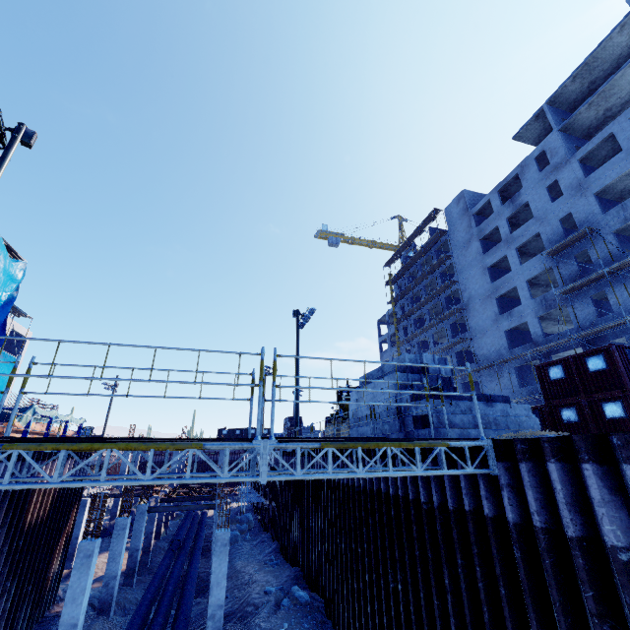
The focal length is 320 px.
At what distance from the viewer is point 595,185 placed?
26.7m

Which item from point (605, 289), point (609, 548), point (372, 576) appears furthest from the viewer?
point (605, 289)

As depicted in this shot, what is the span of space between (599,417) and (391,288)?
38.5 metres

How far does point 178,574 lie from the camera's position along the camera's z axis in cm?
1700

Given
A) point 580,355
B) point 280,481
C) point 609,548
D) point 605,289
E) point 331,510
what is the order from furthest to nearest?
point 605,289 → point 280,481 → point 580,355 → point 331,510 → point 609,548

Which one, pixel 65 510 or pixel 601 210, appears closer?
pixel 65 510

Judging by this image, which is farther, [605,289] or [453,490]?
[605,289]

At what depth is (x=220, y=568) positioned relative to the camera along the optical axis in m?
12.9

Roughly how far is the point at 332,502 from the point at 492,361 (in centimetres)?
2937

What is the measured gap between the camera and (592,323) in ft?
84.9

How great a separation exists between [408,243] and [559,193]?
75.8ft

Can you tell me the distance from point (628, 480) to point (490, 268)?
129 ft

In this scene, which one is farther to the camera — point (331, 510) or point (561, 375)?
point (561, 375)

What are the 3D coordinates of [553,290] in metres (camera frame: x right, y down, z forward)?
(20.83, -2.10, 27.48)

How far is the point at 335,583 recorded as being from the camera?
11719 mm

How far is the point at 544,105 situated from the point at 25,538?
50474mm

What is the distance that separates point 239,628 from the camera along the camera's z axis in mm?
12438

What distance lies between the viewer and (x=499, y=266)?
38031 mm

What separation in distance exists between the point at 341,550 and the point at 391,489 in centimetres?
503

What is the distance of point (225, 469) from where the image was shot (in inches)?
171

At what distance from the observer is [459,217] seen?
141 feet

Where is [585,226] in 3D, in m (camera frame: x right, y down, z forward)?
(21.83, -7.12, 25.45)

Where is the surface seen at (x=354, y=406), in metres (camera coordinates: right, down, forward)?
(1.68, 3.85, 13.31)
